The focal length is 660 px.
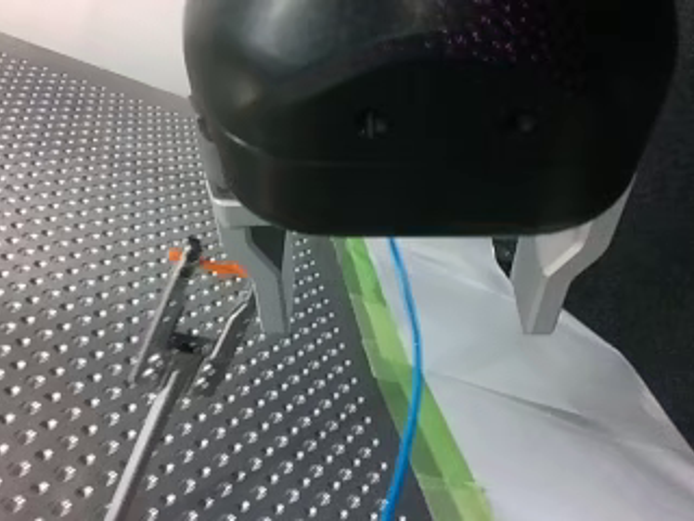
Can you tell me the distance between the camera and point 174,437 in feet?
1.205

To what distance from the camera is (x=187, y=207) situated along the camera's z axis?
0.600 meters

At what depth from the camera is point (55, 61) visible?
74.8 centimetres

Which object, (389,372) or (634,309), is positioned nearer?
(389,372)

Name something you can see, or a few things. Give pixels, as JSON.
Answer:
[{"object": "orange-tipped clip", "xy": [228, 270]}]

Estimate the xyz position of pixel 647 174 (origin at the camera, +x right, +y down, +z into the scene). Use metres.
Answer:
(0.361, -0.103, 0.791)

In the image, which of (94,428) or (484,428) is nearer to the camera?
(94,428)

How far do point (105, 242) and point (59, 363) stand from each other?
14.2 centimetres

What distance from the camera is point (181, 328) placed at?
17.69 inches

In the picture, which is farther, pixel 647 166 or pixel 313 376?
pixel 647 166

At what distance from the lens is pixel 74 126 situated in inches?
24.98

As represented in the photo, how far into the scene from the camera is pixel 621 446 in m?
0.609

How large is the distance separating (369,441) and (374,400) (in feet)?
0.150

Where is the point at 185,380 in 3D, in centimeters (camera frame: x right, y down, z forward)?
(-6.1, 4.5, 24.8)

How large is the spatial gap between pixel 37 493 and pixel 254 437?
126 millimetres

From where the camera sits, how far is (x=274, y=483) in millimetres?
370

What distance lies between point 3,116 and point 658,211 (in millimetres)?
698

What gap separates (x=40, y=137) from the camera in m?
0.587
